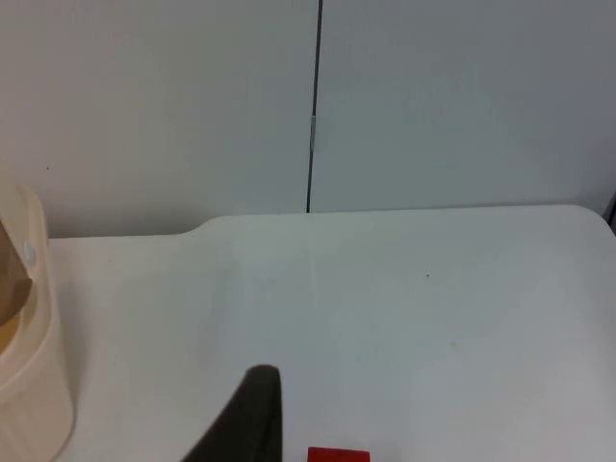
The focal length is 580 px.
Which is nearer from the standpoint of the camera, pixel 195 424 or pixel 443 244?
pixel 195 424

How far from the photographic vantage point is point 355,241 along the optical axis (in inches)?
27.32

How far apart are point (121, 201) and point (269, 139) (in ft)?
0.62

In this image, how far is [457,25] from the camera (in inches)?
21.32

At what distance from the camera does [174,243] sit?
0.68 m

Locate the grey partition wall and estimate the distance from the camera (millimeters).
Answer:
(433, 106), 611 millimeters

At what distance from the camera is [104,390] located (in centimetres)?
54.0

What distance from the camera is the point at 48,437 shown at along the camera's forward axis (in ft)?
1.50

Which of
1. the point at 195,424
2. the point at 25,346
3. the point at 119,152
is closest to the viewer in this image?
the point at 25,346

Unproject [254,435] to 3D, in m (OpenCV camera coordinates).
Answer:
(-0.008, 0.027, 0.086)

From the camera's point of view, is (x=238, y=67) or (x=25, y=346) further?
(x=238, y=67)

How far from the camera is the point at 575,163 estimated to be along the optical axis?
27.68 inches

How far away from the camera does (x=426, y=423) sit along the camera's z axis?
1.744ft

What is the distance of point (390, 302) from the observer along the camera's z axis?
2.065 ft

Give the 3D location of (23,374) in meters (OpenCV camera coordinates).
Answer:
(-0.191, 0.086, 0.400)

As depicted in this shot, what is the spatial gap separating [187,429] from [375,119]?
0.36 meters

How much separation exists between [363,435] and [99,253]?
13.85 inches

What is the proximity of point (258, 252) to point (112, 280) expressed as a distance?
6.34 inches

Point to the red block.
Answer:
(339, 454)
